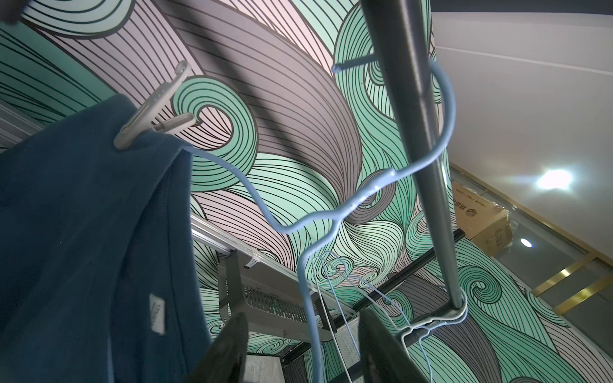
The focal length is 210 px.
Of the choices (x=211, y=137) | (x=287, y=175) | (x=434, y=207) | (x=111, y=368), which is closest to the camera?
(x=111, y=368)

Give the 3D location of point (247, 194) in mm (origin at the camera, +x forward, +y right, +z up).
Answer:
(448, -114, 2)

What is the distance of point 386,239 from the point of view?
0.738 m

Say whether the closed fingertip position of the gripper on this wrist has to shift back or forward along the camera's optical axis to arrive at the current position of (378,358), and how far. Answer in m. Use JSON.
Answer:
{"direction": "back", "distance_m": 0.026}

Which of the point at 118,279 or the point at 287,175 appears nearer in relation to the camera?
the point at 118,279

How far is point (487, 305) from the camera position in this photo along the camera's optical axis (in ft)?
2.444

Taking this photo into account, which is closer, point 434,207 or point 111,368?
point 111,368

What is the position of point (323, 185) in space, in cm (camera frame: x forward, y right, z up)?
(50.6, 5.0, 2.1)

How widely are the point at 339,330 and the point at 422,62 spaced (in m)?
0.980

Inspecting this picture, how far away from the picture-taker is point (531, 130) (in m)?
1.545

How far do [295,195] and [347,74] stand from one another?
0.250 meters

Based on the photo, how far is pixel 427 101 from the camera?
95 millimetres

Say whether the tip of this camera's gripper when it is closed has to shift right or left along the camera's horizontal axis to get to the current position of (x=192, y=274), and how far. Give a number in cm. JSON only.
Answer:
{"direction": "left", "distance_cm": 6.2}

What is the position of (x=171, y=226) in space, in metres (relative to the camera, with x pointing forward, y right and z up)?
(0.129, -0.079, -0.018)

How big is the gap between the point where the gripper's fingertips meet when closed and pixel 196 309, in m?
0.059

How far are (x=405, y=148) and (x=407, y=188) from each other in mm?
555

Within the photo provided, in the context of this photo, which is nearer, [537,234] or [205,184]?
[205,184]

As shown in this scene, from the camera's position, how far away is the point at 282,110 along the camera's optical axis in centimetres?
37.3

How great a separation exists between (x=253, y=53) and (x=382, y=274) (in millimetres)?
851

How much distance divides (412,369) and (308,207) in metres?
0.468

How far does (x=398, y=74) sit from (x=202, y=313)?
141mm

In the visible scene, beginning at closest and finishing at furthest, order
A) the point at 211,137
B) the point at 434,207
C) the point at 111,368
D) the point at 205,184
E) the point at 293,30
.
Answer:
the point at 111,368 → the point at 434,207 → the point at 293,30 → the point at 211,137 → the point at 205,184

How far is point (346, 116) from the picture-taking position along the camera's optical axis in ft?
1.385

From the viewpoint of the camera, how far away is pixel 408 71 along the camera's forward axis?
0.278ft

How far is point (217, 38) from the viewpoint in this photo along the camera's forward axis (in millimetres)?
289

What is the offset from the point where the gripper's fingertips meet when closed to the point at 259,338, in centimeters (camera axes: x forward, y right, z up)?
(73.8, -16.7, -46.7)

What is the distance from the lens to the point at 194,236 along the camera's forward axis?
41.3 cm
